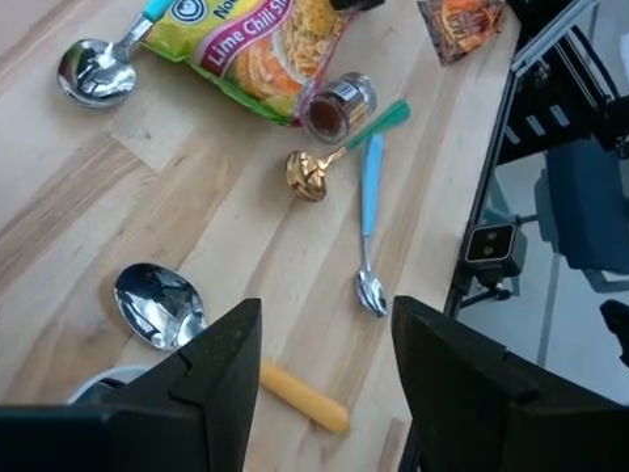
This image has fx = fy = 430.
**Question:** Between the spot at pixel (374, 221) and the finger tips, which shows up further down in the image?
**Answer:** The finger tips.

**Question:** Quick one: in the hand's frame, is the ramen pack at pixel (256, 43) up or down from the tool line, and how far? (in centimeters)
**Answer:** 8.1cm up.

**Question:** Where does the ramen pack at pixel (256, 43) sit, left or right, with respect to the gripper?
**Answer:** Left.

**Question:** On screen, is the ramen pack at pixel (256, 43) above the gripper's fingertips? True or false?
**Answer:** True.

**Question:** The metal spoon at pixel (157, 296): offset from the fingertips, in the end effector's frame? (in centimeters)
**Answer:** 8.3cm to the left, 5.2cm down, 10.9cm forward.

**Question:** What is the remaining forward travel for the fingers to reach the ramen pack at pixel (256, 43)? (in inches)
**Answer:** 8.0in.

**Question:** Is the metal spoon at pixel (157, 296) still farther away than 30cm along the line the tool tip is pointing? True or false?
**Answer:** False.

